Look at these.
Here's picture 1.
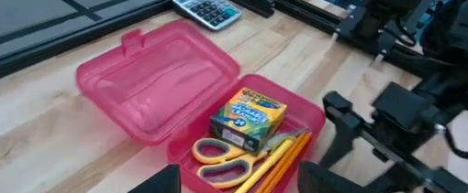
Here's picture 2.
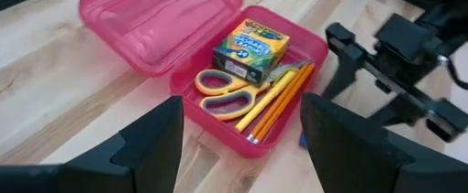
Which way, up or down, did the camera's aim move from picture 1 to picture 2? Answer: Down.
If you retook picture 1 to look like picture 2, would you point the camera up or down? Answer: Down.
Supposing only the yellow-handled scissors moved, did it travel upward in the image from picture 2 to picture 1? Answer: No.
